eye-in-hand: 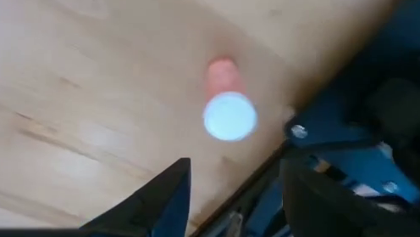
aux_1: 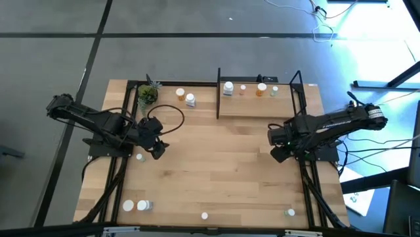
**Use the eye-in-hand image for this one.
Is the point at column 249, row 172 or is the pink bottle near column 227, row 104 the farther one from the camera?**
the point at column 249, row 172

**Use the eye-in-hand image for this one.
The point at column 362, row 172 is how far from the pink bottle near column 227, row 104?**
5.3 in

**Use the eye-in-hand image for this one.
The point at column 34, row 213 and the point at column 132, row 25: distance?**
8.6 in

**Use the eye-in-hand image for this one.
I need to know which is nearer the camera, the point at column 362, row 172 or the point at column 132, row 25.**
the point at column 132, row 25

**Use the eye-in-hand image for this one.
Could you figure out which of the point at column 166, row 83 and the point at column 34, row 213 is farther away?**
the point at column 34, row 213

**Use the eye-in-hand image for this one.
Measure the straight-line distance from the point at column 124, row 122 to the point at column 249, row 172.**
4.5 in

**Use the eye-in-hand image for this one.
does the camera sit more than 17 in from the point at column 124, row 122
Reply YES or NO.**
NO

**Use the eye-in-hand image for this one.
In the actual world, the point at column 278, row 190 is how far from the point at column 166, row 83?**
4.8 in

